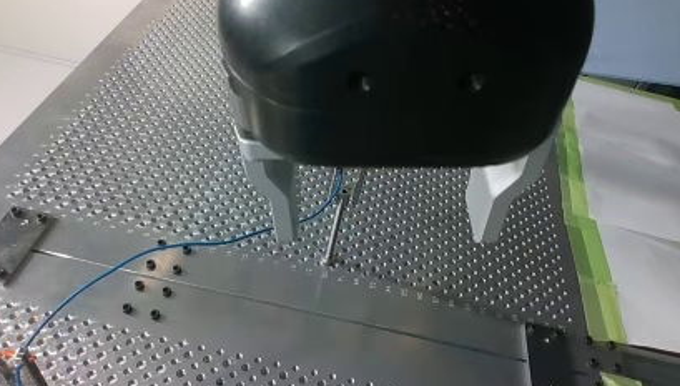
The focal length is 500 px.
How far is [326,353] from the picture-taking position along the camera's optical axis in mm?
542

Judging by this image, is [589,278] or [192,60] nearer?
[589,278]

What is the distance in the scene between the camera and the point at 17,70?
72.44 inches

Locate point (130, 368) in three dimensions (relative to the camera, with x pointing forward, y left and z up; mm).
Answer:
(499, 206, -173)

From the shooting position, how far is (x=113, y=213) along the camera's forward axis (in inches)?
24.63

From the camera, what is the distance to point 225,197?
2.210 feet

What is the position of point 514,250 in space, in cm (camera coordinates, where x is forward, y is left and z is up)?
(69.2, -24.1, -7.9)

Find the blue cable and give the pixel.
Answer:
(197, 242)

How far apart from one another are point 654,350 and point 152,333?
0.59 m

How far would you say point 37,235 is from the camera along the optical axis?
58.2cm

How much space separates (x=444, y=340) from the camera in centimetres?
57.6

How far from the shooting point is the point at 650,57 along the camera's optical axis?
3.630 feet

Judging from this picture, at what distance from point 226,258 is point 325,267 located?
11.9 centimetres

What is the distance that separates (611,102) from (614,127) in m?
0.09

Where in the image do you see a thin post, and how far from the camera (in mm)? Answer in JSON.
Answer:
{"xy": [335, 225], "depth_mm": 578}

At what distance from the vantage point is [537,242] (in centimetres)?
71.0

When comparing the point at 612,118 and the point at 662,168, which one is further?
the point at 612,118

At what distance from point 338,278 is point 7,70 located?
178.2 centimetres
